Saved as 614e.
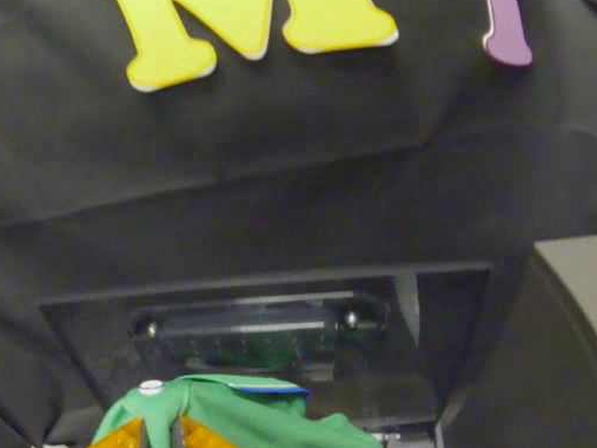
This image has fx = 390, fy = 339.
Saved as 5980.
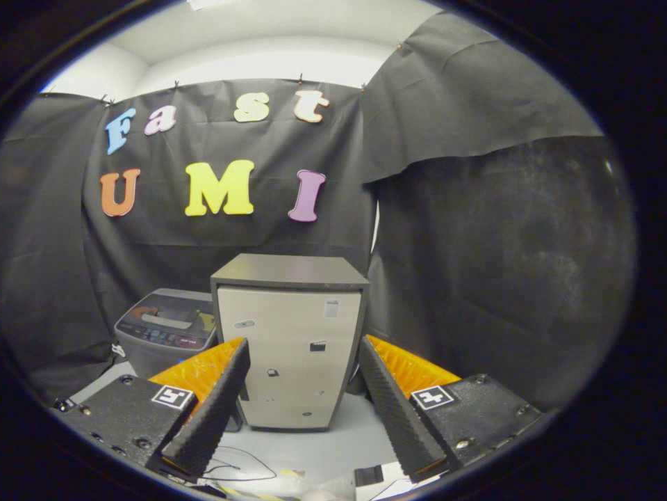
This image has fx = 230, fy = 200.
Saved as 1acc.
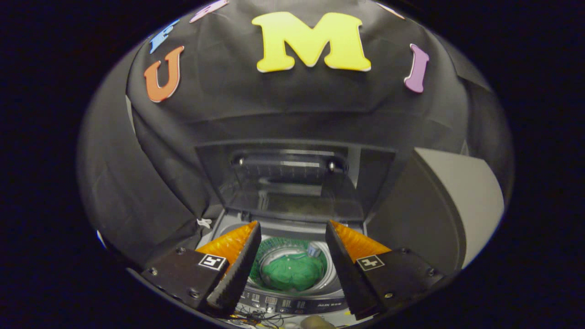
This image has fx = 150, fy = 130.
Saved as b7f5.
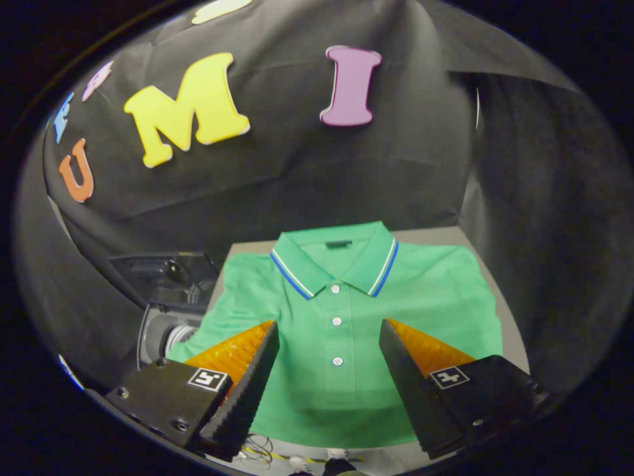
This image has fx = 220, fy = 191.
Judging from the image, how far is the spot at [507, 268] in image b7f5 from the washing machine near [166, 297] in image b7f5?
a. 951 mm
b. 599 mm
a.
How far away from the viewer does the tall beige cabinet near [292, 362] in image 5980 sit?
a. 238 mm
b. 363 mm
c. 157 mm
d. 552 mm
d.
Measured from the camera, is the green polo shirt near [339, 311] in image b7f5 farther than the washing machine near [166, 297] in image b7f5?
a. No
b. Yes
a.
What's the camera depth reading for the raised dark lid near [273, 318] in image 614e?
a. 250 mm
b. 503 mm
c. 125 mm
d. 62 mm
a.
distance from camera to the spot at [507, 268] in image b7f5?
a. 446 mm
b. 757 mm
a.
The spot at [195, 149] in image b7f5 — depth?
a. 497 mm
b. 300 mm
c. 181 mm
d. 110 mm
a.
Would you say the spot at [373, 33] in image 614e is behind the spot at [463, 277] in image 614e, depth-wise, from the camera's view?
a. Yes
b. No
a.
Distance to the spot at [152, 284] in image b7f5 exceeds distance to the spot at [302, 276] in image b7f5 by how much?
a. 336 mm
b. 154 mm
b.
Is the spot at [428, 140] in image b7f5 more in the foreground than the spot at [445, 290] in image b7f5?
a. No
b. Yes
a.
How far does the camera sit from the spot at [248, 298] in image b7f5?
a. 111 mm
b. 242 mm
b.
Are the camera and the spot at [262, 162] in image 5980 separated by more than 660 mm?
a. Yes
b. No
a.
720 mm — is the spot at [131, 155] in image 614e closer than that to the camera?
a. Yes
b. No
a.
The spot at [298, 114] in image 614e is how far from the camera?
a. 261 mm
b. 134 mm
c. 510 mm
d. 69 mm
c.
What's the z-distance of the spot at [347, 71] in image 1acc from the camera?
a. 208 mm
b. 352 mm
b.
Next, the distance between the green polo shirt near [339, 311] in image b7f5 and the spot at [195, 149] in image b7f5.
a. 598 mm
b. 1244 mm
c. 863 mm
a.
